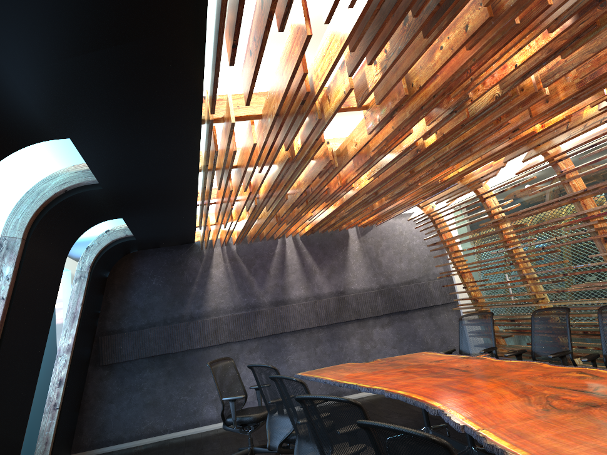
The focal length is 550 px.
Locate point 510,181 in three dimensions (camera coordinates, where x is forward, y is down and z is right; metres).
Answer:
(6.53, -0.55, 2.47)

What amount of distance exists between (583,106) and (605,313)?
228 cm

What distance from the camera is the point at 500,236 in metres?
7.57

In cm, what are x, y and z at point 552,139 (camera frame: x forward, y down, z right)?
(567, -91, 260)

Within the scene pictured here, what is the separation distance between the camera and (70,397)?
26.9ft

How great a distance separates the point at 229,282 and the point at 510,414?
6.73 metres

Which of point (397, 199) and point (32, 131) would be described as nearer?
point (32, 131)

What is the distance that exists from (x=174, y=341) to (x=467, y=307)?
16.0 feet

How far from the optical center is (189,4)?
7.48ft

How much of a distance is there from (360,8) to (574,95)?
2634 mm

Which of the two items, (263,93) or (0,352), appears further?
(0,352)

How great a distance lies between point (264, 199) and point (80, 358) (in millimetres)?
4234

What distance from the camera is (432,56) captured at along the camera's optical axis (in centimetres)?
317

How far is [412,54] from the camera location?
9.76 feet

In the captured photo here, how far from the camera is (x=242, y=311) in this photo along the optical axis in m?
9.94

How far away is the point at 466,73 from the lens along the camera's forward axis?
3.35 metres

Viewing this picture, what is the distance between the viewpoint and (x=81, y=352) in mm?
8389

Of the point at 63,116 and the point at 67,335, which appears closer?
the point at 63,116

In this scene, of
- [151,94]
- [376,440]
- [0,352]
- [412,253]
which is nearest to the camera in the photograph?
[376,440]

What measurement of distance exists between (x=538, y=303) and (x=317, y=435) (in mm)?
4827

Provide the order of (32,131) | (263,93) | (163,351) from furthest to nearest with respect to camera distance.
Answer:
(163,351) → (263,93) → (32,131)

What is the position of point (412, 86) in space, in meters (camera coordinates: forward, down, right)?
(3.50, -0.92, 0.72)

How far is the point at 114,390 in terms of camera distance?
9.36m
